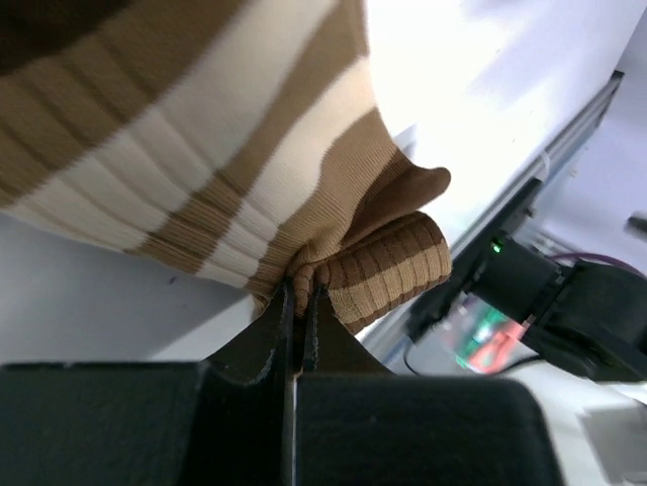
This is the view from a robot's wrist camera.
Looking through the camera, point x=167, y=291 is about 0.116 metres away.
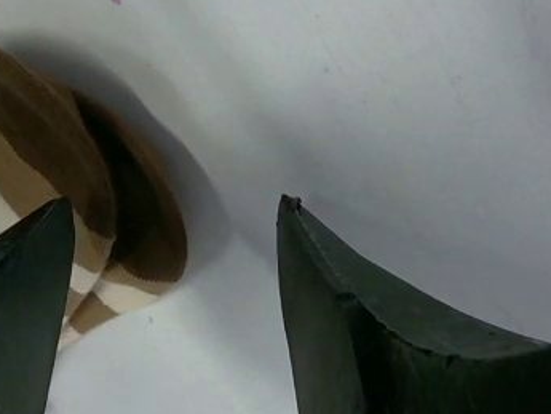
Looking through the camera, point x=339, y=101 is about 0.140 metres away.
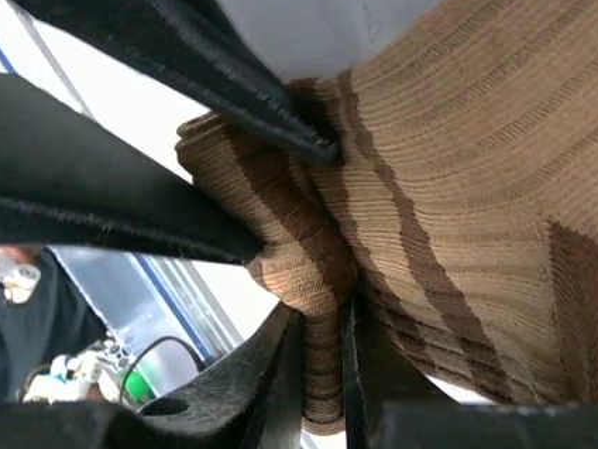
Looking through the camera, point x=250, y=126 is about 0.100 metres away.
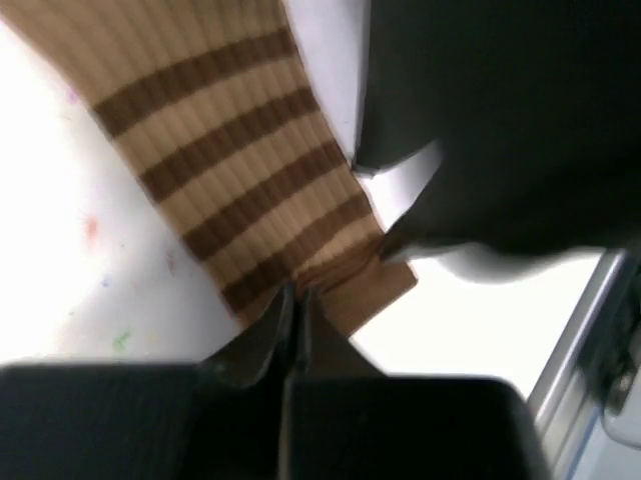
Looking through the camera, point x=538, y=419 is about 0.261 metres away.
